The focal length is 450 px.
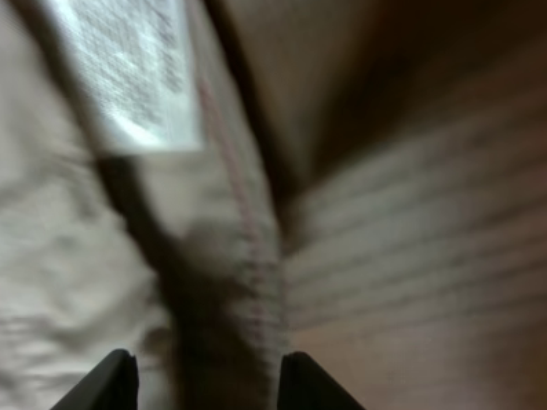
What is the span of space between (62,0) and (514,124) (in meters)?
0.10

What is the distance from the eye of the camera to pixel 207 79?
10.2cm

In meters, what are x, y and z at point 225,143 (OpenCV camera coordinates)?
(-0.012, -0.015, 0.111)

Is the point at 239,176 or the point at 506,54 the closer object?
the point at 506,54

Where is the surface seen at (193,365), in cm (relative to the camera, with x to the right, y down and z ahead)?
(-2.8, 5.6, 15.1)

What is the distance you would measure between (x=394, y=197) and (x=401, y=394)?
79 millimetres

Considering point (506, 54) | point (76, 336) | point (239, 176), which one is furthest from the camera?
point (76, 336)

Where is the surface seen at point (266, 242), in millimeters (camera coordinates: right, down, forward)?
(-2, 11, 125)

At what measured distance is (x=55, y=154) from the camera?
0.12m

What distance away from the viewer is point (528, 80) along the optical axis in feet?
0.32

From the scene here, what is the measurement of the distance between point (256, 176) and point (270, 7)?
0.04 metres

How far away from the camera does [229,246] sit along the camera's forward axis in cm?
12.7

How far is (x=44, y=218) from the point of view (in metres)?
0.13

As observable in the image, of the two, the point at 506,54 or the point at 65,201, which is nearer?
the point at 506,54

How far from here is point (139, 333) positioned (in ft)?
0.48

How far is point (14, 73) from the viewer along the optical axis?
4.19 inches

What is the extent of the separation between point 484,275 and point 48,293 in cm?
13.2

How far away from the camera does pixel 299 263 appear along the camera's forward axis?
0.13 m

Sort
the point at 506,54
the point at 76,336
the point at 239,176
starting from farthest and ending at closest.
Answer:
the point at 76,336 > the point at 239,176 > the point at 506,54

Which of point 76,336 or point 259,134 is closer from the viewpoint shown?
point 259,134

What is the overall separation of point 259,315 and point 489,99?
0.276 ft

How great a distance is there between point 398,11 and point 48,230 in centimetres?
11.1

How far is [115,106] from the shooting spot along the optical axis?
108 millimetres
